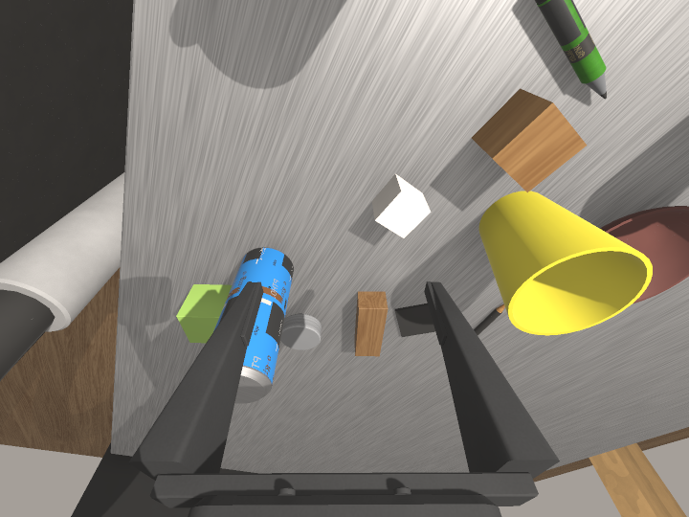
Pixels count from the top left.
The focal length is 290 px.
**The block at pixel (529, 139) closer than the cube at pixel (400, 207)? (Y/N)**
Y

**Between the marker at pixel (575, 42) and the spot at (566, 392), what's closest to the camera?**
The marker at pixel (575, 42)

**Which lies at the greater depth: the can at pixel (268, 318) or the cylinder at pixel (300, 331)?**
The cylinder

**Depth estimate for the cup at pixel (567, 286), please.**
243 mm

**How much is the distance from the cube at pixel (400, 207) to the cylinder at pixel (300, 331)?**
202 mm

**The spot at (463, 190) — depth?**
254 mm

